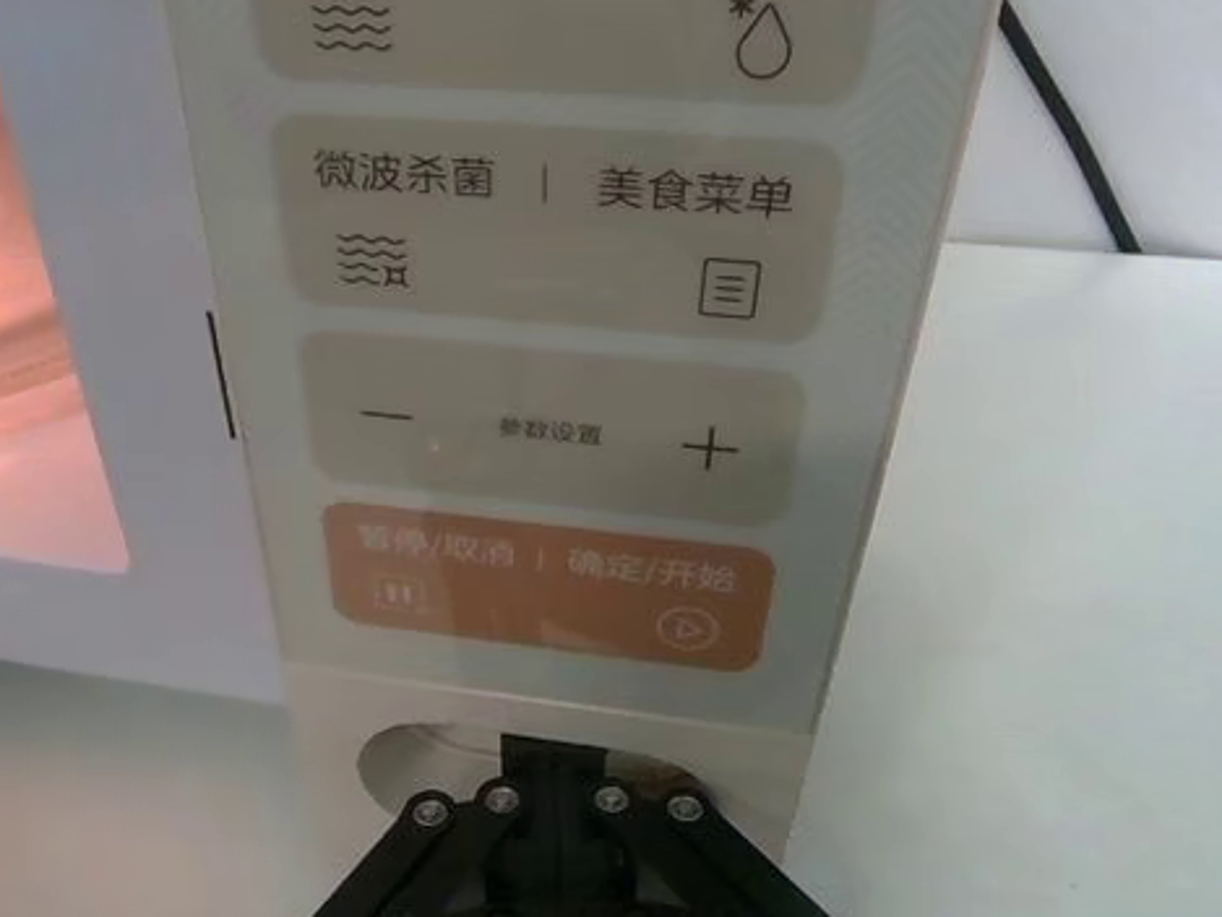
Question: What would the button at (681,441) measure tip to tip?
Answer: 2.3 inches

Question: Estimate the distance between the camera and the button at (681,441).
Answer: 4.7 inches

